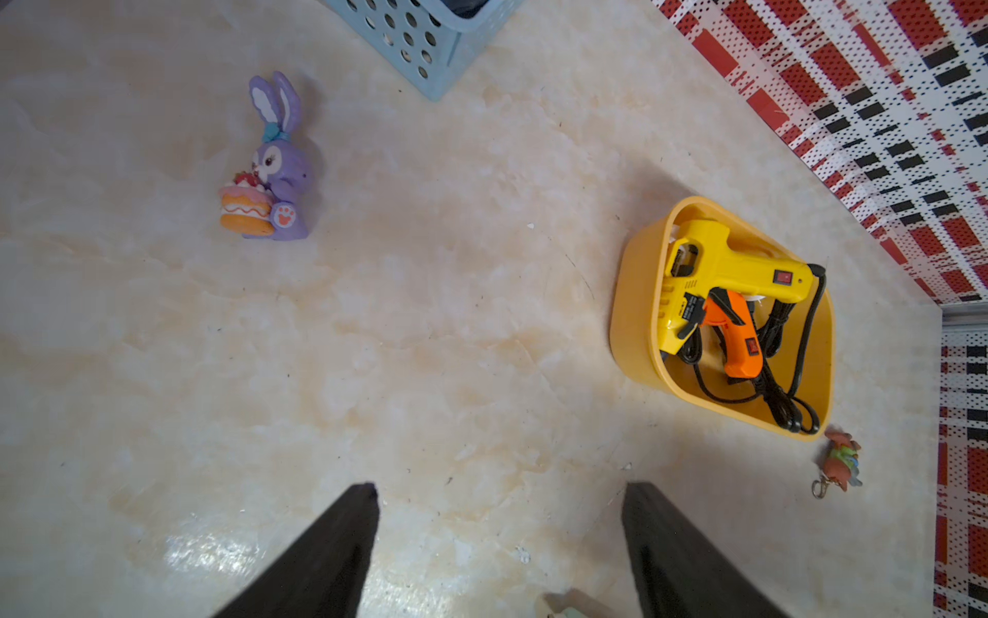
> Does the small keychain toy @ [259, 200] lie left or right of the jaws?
left
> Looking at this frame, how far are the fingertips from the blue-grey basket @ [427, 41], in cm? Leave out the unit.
24.7
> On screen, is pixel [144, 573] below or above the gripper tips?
below
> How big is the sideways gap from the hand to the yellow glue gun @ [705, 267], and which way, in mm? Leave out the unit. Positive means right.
+163
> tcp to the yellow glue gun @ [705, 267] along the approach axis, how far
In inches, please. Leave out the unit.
7.7
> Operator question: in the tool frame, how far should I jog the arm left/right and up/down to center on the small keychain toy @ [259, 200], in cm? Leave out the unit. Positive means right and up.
(-13.0, +5.1)
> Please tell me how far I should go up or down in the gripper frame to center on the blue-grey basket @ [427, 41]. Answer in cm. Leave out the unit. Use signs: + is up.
+12.8
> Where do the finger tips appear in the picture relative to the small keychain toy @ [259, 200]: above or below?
below
